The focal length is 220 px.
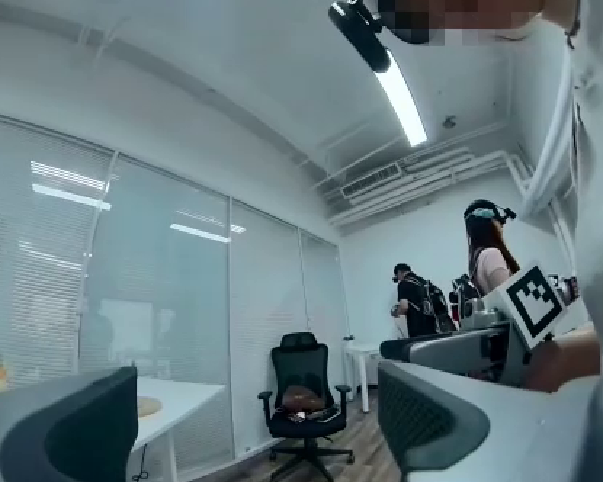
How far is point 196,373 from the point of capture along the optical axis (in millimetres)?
1248

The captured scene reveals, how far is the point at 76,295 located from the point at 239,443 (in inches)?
63.54

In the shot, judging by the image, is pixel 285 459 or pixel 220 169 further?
pixel 220 169

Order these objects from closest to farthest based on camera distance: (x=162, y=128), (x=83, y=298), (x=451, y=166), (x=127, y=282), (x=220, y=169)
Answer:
(x=83, y=298) → (x=127, y=282) → (x=162, y=128) → (x=220, y=169) → (x=451, y=166)

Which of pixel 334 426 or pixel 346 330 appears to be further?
pixel 346 330

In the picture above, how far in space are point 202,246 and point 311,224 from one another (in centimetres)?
189.8

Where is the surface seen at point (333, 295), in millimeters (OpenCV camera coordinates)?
(484, 802, 3188)

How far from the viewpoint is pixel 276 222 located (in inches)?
102.30

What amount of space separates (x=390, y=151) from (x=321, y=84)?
1572 mm

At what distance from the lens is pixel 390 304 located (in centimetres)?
313.3

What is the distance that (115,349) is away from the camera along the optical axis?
0.896 m

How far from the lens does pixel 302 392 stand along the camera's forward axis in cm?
149.3

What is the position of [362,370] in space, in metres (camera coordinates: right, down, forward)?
(0.779, 1.553, 2.377)

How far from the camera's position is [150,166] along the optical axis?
1.457m

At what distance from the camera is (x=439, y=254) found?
301.9 centimetres

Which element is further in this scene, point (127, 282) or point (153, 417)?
point (127, 282)

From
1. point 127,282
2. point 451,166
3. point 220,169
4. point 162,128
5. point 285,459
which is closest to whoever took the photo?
point 127,282

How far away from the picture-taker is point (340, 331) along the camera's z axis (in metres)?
3.050

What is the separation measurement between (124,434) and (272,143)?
10.955 feet

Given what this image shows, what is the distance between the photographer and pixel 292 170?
3.329 meters

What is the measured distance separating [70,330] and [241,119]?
2.768 metres

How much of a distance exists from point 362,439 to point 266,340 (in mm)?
1295

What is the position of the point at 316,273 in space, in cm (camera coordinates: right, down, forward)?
(20.3, 44.4, 297.1)
